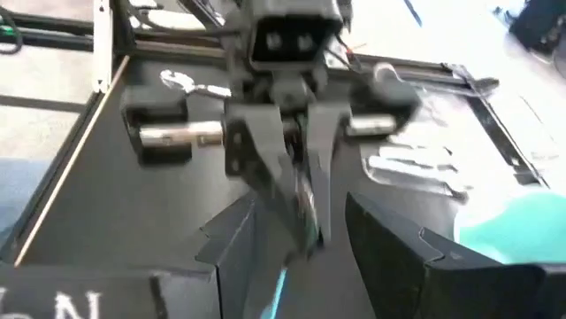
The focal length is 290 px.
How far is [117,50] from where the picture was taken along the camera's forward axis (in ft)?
1.760

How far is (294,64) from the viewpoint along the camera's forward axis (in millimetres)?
187

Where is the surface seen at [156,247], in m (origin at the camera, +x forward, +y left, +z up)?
(0.337, 0.146, -0.107)

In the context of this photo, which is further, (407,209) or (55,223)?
(407,209)

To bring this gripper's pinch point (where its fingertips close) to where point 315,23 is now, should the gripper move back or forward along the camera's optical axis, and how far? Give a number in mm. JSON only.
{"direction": "forward", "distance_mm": 49}

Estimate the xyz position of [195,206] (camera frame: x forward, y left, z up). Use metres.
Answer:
(0.377, 0.112, -0.065)

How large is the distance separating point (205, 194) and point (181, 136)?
229mm

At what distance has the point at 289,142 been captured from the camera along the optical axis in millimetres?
191

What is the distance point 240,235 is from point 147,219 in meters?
0.329

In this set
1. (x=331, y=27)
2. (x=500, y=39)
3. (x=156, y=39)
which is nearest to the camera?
(x=331, y=27)

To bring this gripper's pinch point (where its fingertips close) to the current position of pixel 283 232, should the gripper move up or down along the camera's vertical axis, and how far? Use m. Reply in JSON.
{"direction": "down", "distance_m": 0.080}

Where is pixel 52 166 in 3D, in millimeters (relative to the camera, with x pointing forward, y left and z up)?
(382, 307, -13)

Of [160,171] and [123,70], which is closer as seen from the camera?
[160,171]

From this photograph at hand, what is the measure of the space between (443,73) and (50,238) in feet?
2.524

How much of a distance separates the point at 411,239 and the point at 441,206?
42.6 centimetres

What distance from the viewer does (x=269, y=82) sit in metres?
0.190

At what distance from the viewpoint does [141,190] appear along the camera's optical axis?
38.0 cm

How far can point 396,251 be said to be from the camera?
0.070 metres

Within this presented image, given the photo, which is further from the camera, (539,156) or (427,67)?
(427,67)

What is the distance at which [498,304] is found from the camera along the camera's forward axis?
1.66 inches

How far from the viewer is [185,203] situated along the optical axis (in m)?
0.378

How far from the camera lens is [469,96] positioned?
616mm

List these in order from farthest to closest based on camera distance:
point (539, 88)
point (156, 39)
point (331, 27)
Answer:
point (539, 88) > point (156, 39) > point (331, 27)

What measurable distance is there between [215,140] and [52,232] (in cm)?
28.5

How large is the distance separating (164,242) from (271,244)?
0.426ft

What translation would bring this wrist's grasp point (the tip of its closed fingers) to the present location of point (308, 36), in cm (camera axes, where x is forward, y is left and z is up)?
(5.8, -0.5, 8.8)

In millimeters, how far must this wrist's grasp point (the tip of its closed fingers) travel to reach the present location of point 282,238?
271
